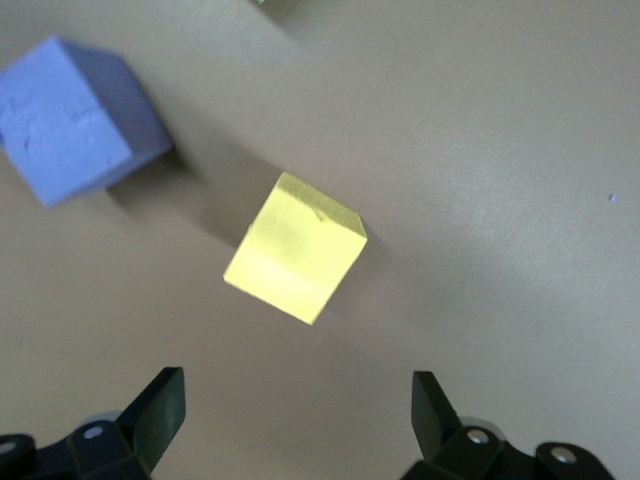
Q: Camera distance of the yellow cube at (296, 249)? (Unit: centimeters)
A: 22
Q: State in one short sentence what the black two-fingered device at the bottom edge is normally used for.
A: It is normally used for grasping and moving objects.
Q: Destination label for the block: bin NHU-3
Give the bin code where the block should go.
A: NHU-3
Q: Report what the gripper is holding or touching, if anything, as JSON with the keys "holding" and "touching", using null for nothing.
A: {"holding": null, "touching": null}
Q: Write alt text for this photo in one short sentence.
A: A yellow block and a blue block sit on a plain grey surface in front of an open black gripper.
